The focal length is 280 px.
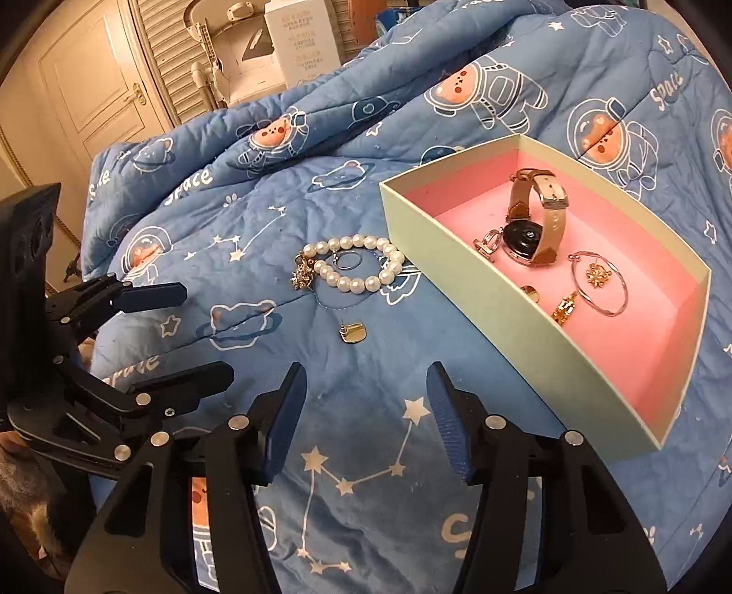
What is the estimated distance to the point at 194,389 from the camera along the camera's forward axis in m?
0.106

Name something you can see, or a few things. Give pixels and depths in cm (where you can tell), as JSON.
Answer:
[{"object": "pale green box", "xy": [462, 283], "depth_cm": 13.8}, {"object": "small gold stud earring", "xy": [353, 332], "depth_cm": 16.0}, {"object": "louvred door", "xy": [160, 55]}, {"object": "pearl bracelet", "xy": [357, 270]}, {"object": "hoop earring", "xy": [600, 283]}, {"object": "watch", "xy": [535, 214], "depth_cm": 19.1}]

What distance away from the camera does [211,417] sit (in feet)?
0.438

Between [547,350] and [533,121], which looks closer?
[547,350]

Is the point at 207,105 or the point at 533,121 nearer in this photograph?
the point at 533,121

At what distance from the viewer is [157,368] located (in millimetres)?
156

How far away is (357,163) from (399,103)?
0.085 m

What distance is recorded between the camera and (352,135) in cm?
28.1

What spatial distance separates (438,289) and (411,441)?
0.091 metres

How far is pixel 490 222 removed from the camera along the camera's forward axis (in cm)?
19.5

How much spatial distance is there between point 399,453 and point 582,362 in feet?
0.287

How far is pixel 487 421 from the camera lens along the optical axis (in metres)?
0.073

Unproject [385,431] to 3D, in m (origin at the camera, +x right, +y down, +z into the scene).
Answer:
(0.010, 0.065, 0.122)

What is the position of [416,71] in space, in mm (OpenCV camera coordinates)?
(54, -234, 223)

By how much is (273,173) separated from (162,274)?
16.4cm

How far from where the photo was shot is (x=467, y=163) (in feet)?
0.608

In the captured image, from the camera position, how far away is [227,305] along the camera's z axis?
7.28 inches

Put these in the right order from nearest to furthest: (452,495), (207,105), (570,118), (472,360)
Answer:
(452,495), (472,360), (570,118), (207,105)
